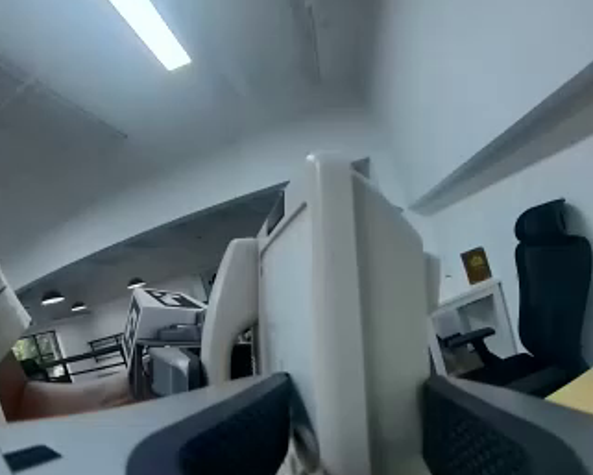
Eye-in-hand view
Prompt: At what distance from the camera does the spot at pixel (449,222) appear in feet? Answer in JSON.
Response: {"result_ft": 7.0}

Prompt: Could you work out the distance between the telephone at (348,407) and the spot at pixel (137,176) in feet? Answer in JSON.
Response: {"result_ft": 13.5}

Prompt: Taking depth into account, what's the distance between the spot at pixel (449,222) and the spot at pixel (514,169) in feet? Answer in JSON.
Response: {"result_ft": 3.6}

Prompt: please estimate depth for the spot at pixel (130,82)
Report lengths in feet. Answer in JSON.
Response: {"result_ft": 8.6}

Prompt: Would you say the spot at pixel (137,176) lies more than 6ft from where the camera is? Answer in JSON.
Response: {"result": true}

